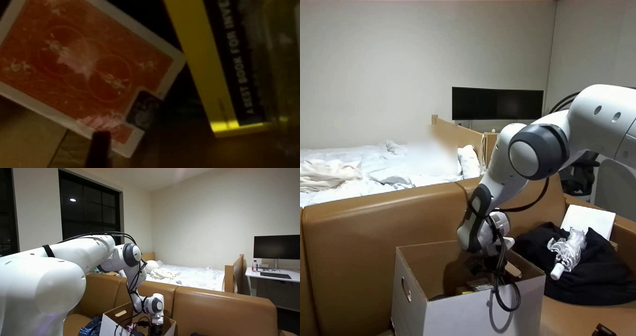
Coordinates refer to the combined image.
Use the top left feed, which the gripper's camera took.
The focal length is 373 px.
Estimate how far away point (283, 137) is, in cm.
17.3
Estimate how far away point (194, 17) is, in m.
0.14
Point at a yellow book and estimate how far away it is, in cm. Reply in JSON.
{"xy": [207, 54], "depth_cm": 15.3}
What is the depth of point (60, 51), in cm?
18.3
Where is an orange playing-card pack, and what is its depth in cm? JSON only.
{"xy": [75, 54], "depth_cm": 18.5}
